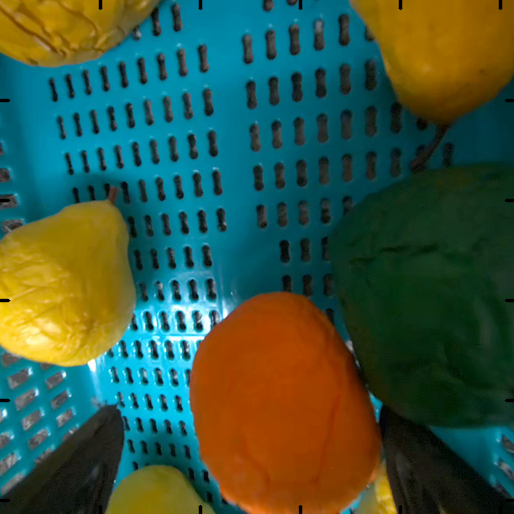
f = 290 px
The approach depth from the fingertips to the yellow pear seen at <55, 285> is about two centimetres.
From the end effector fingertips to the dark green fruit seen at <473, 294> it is seven centimetres.
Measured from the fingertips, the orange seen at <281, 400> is two centimetres away.
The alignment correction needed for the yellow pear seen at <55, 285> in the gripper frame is seven centimetres left and three centimetres up.
